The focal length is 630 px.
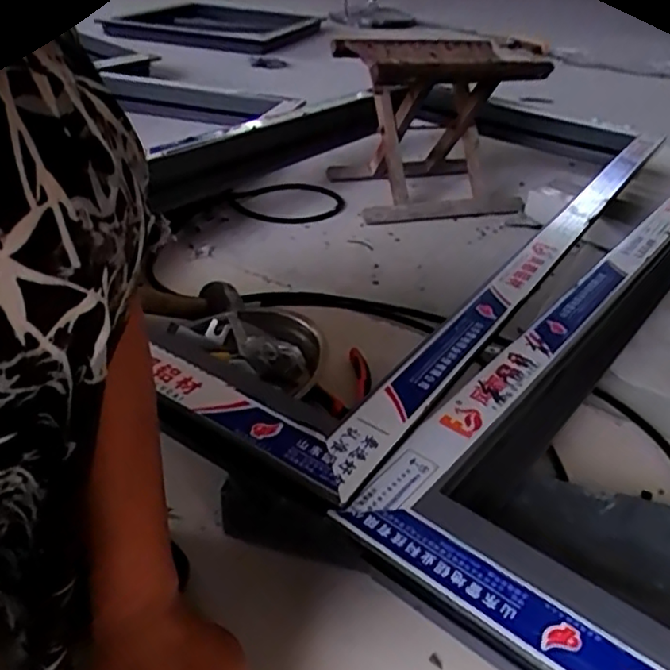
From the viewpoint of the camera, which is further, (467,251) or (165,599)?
(467,251)

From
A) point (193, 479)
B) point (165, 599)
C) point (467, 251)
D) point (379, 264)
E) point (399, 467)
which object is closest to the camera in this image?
point (165, 599)

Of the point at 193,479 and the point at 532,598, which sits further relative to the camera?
the point at 193,479

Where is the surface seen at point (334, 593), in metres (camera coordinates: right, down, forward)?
(0.000, 0.204, 0.495)

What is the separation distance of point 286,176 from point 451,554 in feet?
3.24

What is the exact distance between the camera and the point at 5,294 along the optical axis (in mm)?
165

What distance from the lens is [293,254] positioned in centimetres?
100.0

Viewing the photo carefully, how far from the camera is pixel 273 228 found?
106.6 cm

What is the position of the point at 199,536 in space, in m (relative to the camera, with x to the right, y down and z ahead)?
(-0.116, 0.173, 0.540)

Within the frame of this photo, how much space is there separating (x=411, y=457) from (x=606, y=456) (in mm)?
339

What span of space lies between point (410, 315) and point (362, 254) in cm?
22.6

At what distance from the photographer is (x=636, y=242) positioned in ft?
2.66

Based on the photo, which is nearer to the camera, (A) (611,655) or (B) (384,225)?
(A) (611,655)

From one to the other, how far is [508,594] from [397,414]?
148mm

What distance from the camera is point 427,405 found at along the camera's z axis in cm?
47.7

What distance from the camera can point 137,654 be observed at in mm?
364

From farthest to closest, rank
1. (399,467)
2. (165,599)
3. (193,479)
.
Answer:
1. (193,479)
2. (399,467)
3. (165,599)

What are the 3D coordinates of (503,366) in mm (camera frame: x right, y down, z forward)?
(145, 27, 539)

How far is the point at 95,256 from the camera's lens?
7.14 inches

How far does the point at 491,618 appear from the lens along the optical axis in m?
0.34

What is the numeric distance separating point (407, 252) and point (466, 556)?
720 mm

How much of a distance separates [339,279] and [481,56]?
0.52 meters

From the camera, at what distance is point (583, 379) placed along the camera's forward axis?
0.67 m
